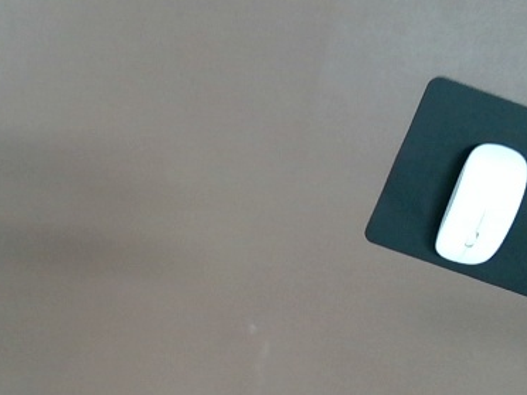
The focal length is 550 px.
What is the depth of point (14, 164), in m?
0.53
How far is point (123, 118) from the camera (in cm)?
51.3
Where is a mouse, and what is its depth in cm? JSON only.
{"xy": [486, 198], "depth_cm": 47.8}
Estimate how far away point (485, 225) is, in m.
0.49
